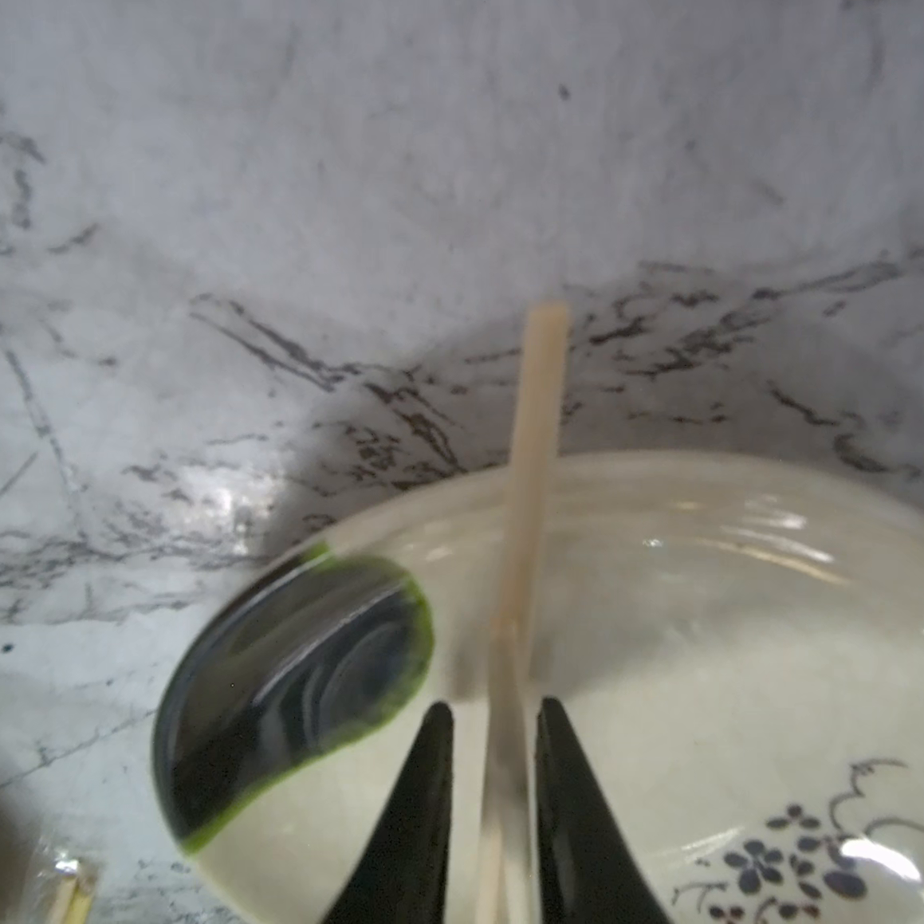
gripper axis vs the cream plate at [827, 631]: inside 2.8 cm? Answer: nope
